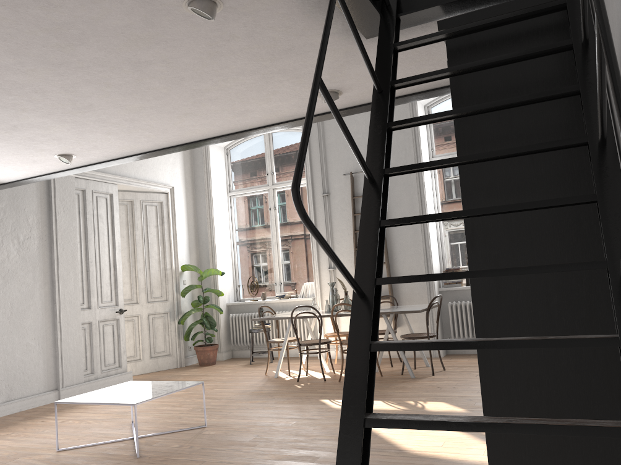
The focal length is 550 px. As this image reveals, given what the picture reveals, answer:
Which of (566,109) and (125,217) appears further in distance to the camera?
(125,217)

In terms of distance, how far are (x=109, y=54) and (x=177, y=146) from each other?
188cm

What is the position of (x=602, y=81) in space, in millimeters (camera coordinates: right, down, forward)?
(857, -442, 1614)

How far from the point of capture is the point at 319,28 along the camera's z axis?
9.14 feet

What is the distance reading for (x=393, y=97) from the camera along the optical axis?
2.46 metres

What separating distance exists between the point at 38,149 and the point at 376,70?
10.8ft

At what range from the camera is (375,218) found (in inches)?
81.4

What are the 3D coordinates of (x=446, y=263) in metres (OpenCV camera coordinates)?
(2.03, 0.46, 8.18)

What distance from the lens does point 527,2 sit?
2.43 metres

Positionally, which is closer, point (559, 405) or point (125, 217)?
point (559, 405)

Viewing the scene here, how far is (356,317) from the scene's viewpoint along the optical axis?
1.88 metres

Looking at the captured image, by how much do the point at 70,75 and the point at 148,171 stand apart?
556 centimetres

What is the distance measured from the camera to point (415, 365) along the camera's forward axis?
6.81 m

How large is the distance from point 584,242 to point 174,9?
2.07 metres

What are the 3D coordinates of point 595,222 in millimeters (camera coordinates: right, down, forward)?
(1194, -44, 2296)

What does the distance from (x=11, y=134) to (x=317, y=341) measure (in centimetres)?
414

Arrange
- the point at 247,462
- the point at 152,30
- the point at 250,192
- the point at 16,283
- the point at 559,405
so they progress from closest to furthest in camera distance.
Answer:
the point at 559,405
the point at 152,30
the point at 247,462
the point at 16,283
the point at 250,192

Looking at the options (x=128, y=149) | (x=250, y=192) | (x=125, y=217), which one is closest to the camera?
(x=128, y=149)

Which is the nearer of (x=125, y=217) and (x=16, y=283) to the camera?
(x=16, y=283)

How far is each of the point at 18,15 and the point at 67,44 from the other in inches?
12.6

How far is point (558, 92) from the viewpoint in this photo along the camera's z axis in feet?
6.64

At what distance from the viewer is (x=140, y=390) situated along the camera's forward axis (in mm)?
4597

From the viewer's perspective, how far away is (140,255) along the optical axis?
8.49 metres
